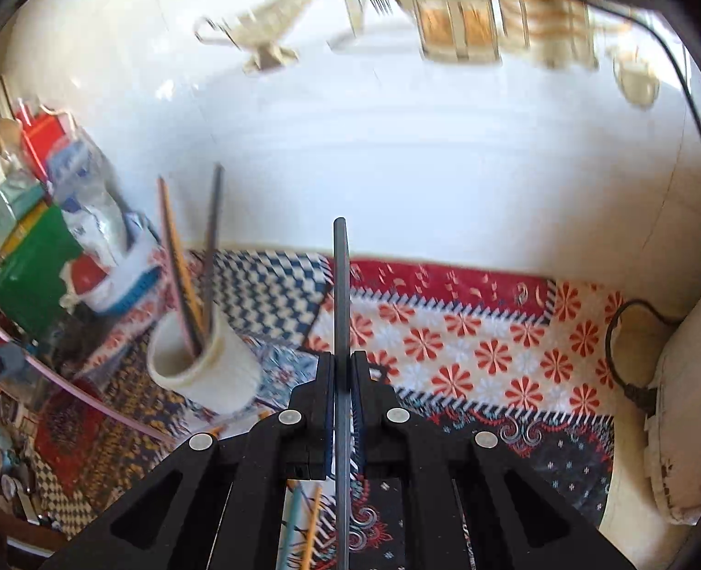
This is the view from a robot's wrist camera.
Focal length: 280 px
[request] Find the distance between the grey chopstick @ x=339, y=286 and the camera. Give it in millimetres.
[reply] 133 millimetres
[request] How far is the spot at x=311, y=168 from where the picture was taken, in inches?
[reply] 11.0 inches
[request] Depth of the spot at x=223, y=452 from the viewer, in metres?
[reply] 0.064 metres
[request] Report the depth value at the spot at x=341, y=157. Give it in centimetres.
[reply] 25.8 centimetres
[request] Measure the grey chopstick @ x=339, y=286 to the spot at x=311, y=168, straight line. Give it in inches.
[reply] 7.7 inches
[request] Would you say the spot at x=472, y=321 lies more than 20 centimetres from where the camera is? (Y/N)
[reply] Y
